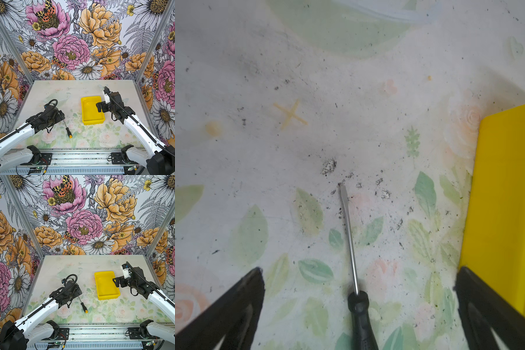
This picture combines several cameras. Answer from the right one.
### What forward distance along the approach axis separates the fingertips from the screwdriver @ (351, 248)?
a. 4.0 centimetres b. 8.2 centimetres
b. 8.2 centimetres

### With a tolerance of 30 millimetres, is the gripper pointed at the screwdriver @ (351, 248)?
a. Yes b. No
b. No

